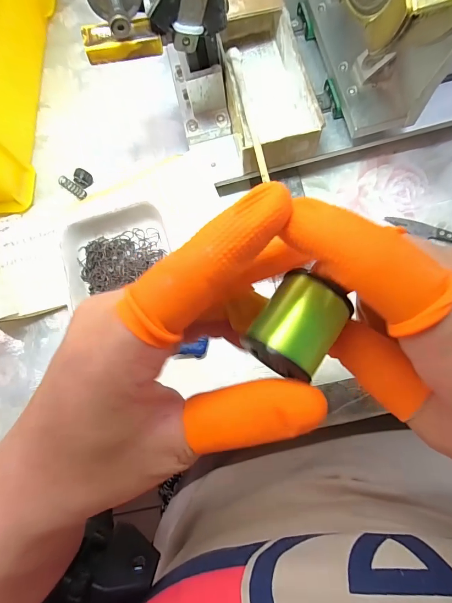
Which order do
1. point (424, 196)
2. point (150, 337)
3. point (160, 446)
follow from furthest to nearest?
point (424, 196), point (160, 446), point (150, 337)

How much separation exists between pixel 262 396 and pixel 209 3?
179 mm

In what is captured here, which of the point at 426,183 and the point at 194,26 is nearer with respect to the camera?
the point at 194,26

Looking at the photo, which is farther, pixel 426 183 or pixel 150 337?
pixel 426 183

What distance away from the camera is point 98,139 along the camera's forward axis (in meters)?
0.296

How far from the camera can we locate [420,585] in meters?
0.151

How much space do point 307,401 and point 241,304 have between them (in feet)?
0.144

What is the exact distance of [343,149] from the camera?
0.250 meters

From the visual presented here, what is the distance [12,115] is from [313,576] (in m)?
0.354

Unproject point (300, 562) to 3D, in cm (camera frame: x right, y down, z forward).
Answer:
(3.6, 12.5, 16.7)

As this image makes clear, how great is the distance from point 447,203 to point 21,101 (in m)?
0.336

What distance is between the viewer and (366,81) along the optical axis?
0.759 ft

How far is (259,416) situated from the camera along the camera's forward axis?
0.108 meters

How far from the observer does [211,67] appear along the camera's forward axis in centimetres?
22.0

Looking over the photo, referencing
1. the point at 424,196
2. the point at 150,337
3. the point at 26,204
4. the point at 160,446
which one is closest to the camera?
the point at 150,337

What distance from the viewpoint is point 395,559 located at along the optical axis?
0.163m

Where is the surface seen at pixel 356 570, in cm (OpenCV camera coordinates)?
(6.0, 12.4, 15.9)

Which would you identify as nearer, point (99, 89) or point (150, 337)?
point (150, 337)

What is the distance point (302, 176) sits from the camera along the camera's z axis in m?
0.269

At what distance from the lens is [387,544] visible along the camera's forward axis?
0.171 m

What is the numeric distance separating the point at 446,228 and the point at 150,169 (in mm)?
228

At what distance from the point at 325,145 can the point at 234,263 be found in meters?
0.204

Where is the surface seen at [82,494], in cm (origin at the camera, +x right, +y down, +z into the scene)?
(-4.5, 6.1, 11.0)
